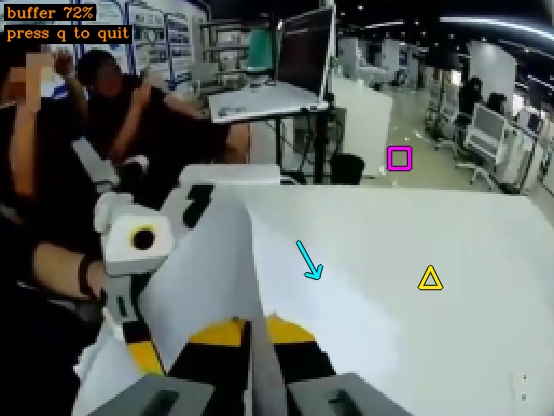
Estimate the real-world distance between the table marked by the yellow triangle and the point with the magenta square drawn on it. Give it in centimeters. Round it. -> 271 cm
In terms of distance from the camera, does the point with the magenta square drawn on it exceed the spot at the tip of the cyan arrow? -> yes
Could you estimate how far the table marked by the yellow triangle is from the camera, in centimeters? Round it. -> 30 cm
